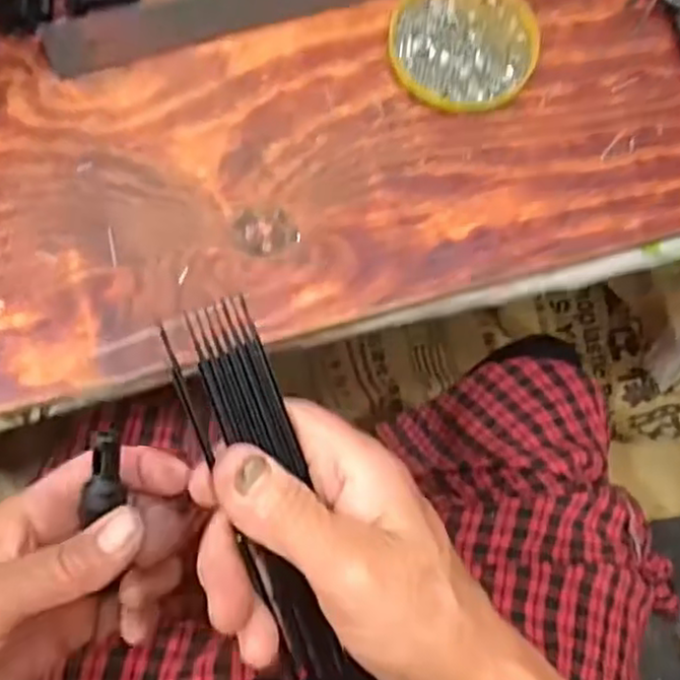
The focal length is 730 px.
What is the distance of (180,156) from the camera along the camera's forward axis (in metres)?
0.396

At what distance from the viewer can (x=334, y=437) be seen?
0.267m

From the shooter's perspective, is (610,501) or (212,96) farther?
(610,501)

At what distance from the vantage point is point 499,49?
0.419m

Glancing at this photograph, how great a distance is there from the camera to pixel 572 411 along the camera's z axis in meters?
0.587

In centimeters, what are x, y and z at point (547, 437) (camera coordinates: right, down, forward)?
(16.0, 7.5, 56.3)

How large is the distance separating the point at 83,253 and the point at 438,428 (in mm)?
359

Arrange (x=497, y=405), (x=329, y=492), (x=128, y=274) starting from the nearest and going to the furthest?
1. (x=329, y=492)
2. (x=128, y=274)
3. (x=497, y=405)

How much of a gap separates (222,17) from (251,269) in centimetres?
15.1

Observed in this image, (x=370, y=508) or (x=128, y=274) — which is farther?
(x=128, y=274)

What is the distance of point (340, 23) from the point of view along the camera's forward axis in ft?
1.379

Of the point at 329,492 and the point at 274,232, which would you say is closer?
the point at 329,492

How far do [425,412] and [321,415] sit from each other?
0.403 metres

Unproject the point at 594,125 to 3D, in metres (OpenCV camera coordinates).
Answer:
(0.144, -0.122, 0.415)

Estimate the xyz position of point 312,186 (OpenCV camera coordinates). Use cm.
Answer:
(-1.5, -8.3, 39.6)

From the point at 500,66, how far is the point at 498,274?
0.400 ft

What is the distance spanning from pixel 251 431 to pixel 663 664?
1029 millimetres

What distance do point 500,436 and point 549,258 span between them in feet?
0.695

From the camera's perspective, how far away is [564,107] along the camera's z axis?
416mm

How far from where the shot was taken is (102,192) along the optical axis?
0.389 meters

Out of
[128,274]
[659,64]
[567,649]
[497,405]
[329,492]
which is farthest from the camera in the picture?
[497,405]

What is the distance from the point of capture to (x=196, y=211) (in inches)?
15.33

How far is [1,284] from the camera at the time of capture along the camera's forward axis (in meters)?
0.374
